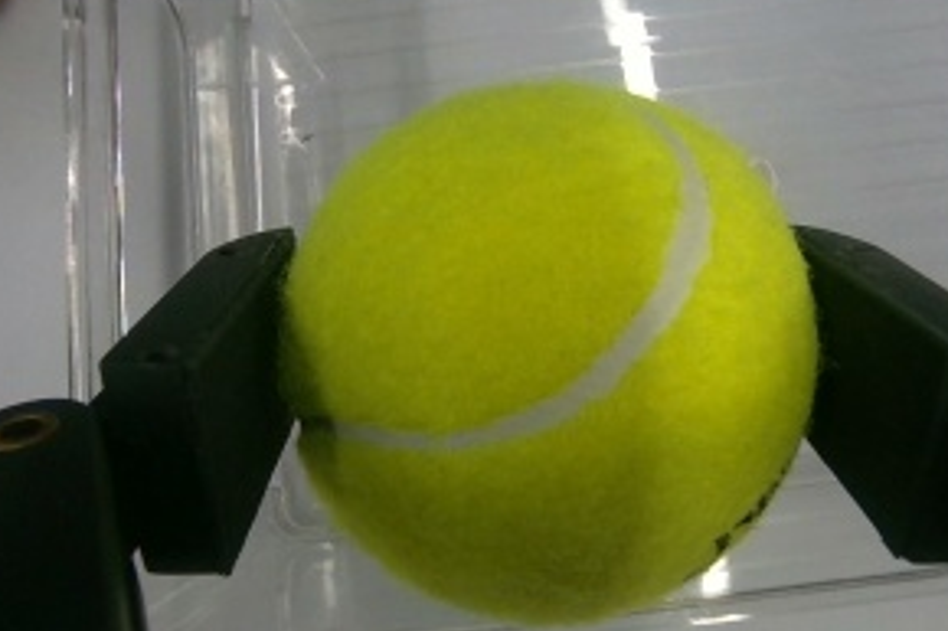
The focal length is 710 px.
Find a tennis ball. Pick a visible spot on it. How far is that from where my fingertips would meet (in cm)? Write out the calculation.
Where the fingertips would meet: pixel (542, 332), depth ≈ 11.2 cm
Tennis ball: pixel (547, 361), depth ≈ 6.7 cm
Ahead = object depth - fingertip depth = 6.7 - 11.2 = -4.5 cm
Right of the fingertips ≈ -0.3 cm
Down from the fingertips ≈ 0.0 cm
Total distance = sqrt(ahead^2 + right^2 + down^2) = sqrt((-4.5)^2 + (-0.3)^2 + 0.0^2) = 4.5 cm
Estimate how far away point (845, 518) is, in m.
0.17
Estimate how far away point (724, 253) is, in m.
0.07
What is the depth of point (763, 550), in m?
0.17
